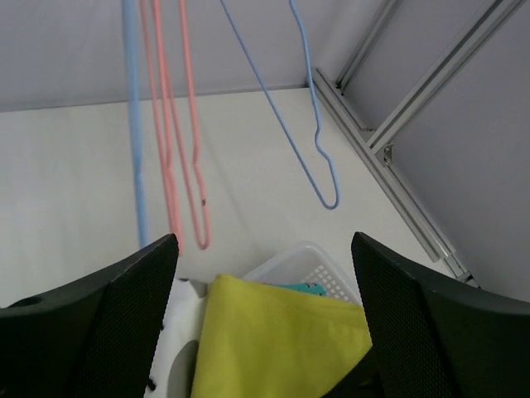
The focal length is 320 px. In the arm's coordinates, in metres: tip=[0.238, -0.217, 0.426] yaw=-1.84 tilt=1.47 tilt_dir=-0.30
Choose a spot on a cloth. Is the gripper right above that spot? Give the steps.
Cloth: at (275, 342)
Going straight down, the gripper lands at: (204, 334)
Gap right in the picture ≈ 0.080 m
Gap up in the picture ≈ -0.001 m
Picture right, in the arm's axes = (cos(yaw), sin(yaw)) = (cos(-1.84), sin(-1.84)) = (-0.266, -0.964)
Picture up, in the arm's axes = (-sin(yaw), cos(yaw)) = (0.964, -0.266)
Move = gap right × picture right + gap up × picture up = 0.080 × (-0.266, -0.964) + (-0.001) × (0.964, -0.266) = (-0.022, -0.077) m
Goal = tip + move = (0.238, -0.217) + (-0.022, -0.077) = (0.216, -0.294) m
Distance to move = √((-0.022)² + (-0.077)²) = 0.080 m
Lined up (within 0.02 m)? 0.080 ≥ 0.02, so no
